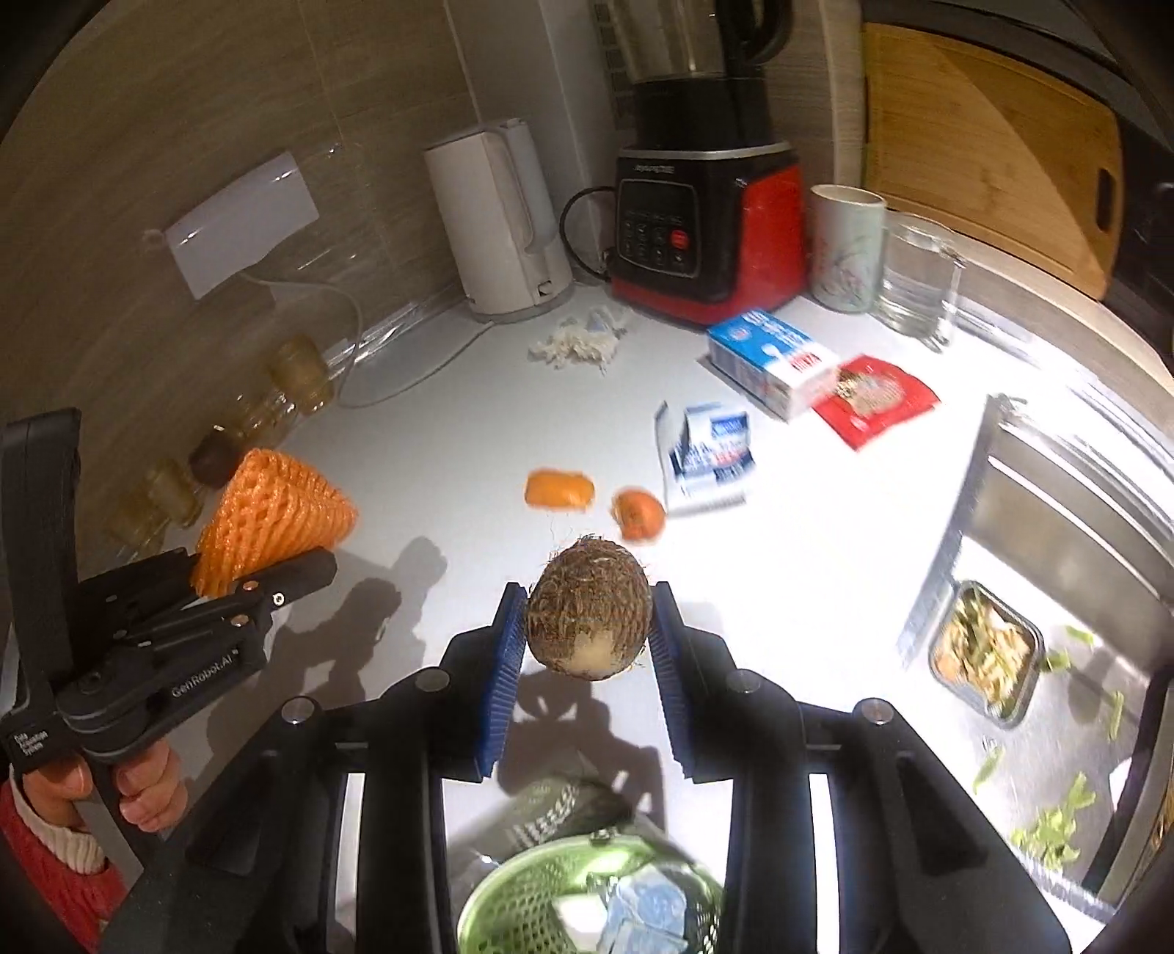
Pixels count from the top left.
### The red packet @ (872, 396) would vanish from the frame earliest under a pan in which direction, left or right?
Left

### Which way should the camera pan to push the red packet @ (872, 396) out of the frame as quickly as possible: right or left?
Left

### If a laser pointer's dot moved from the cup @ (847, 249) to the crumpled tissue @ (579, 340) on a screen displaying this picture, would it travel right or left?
Left

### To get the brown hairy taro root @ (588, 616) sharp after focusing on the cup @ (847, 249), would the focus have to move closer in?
Yes

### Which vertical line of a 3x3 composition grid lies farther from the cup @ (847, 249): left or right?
Left

